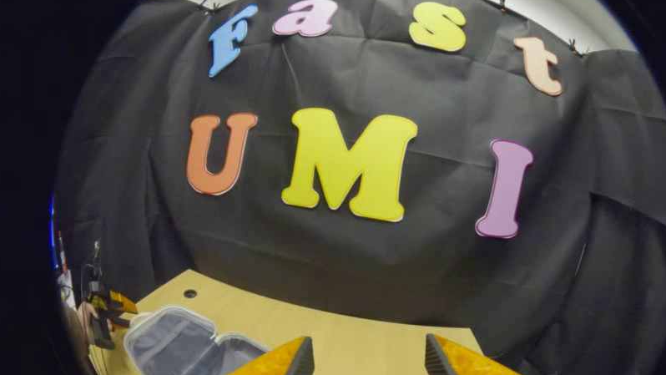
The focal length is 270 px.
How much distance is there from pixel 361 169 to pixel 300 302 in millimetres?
511

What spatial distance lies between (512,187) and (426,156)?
0.27m

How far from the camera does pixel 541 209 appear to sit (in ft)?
2.18

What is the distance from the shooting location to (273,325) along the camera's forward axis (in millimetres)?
672

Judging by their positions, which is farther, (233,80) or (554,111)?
(233,80)

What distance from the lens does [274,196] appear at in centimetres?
80.3

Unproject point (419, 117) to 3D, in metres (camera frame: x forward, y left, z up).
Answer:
(0.716, -0.229, 0.230)

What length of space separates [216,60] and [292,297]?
107.3 centimetres

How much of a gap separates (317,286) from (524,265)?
26.14 inches

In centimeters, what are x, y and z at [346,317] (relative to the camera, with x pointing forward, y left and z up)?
(76.2, -3.7, -45.4)

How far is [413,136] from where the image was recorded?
2.330 feet

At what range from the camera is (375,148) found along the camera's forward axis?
73.0 centimetres

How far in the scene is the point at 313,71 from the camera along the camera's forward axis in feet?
2.63

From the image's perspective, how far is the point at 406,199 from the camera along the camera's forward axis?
0.70 m

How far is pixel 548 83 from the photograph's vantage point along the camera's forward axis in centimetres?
66.1

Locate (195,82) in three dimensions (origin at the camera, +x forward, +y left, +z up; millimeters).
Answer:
(961, 566, 529)

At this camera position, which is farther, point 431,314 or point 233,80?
point 233,80

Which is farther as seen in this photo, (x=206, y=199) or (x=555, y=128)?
(x=206, y=199)

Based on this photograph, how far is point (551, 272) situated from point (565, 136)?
1.713ft

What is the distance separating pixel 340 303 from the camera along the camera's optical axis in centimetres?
77.7

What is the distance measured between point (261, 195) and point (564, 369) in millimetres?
1306
